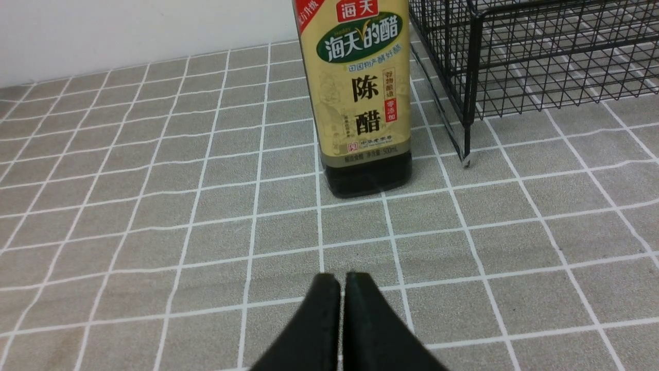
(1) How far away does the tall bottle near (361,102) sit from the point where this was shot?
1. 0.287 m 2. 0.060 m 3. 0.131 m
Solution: 1. 0.287 m
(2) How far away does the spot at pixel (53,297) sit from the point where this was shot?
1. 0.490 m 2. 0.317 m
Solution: 2. 0.317 m
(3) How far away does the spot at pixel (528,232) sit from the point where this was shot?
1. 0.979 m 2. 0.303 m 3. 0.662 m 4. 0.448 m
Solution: 2. 0.303 m
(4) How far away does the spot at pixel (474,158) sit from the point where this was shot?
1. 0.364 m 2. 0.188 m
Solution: 1. 0.364 m
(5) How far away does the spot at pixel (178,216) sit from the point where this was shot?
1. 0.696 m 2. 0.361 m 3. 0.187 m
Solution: 2. 0.361 m
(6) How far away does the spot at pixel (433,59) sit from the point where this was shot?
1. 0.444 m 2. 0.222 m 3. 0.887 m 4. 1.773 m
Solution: 1. 0.444 m
